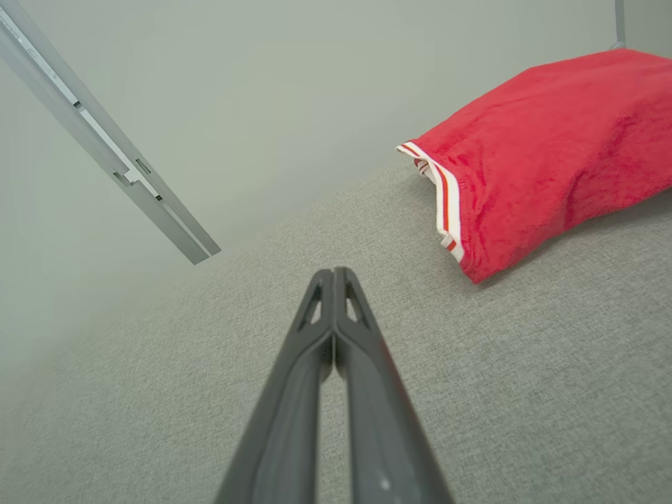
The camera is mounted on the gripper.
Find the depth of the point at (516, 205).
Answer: 22.0 centimetres.
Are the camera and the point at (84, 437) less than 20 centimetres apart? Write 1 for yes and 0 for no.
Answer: 0
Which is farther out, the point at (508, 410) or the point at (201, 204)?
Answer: The point at (201, 204).
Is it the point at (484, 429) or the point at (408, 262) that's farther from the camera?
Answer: The point at (408, 262).
